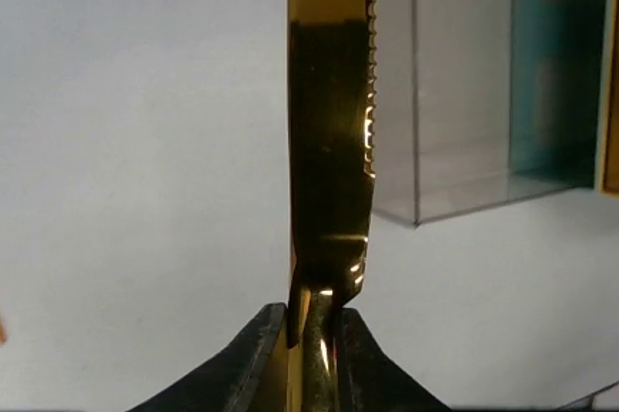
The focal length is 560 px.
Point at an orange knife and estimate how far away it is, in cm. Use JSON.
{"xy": [330, 89], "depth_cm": 11.5}
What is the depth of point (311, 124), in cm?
11.7
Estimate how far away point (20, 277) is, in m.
0.285
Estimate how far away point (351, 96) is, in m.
0.115
